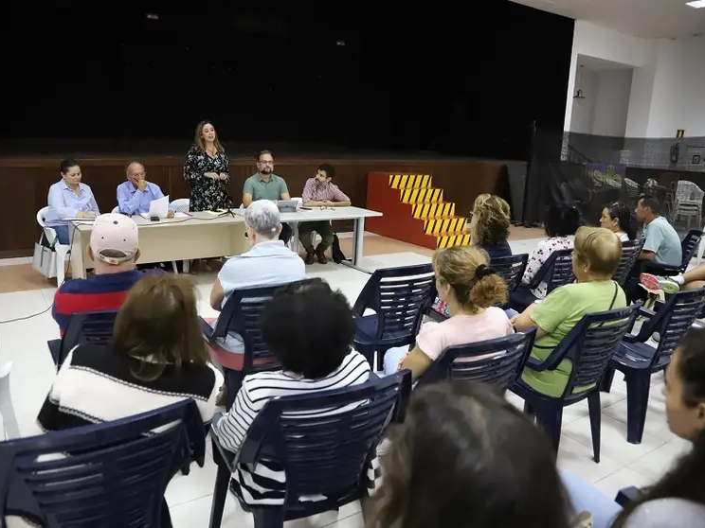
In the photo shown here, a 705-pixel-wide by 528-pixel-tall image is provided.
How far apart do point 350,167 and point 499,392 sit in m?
6.98

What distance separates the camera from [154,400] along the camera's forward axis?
142 centimetres

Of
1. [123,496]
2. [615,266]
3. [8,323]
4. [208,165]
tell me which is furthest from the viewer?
[208,165]

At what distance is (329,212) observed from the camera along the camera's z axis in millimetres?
5393

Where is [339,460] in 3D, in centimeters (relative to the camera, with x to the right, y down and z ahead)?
(-4, 54, 153)

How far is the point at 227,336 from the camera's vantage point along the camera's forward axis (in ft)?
8.13

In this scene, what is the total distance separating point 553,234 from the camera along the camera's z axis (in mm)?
3961

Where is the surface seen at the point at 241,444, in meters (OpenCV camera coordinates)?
(-0.30, 0.49, 1.51)

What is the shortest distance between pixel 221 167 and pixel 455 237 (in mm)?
3112

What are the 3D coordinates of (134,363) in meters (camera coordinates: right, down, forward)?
(-0.56, 0.25, 1.42)

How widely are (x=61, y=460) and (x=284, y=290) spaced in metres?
0.74

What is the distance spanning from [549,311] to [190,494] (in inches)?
62.9

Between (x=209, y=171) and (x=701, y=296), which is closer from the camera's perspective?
(x=701, y=296)

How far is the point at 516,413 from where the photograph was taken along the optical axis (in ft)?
2.27

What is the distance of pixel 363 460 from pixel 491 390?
3.11 feet

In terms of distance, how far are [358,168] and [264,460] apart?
6448 mm

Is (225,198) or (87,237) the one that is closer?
(87,237)

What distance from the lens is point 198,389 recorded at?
1490mm

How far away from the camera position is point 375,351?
296 centimetres

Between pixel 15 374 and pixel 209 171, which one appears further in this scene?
pixel 209 171

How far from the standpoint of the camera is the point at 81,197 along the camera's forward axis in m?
4.71

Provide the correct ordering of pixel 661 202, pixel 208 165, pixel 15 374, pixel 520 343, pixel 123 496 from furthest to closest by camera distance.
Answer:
pixel 661 202 > pixel 208 165 > pixel 15 374 > pixel 520 343 > pixel 123 496

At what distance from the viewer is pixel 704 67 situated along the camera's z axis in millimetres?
10508
